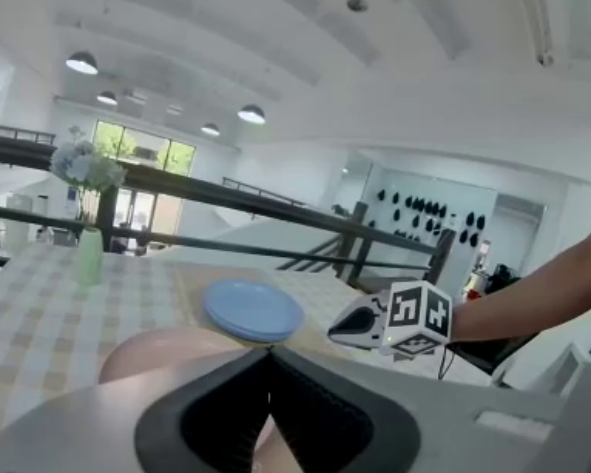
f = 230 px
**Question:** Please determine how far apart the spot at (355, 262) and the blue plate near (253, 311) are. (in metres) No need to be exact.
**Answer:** 1.08 m.

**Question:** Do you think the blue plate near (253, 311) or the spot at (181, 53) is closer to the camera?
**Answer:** The blue plate near (253, 311).

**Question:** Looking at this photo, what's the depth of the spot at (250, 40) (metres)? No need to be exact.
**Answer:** 3.14 m.

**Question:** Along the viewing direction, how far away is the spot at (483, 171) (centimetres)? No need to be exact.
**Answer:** 331 cm.

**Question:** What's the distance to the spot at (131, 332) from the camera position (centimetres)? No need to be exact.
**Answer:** 35 cm.

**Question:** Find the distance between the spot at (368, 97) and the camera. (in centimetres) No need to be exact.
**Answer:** 361 cm.

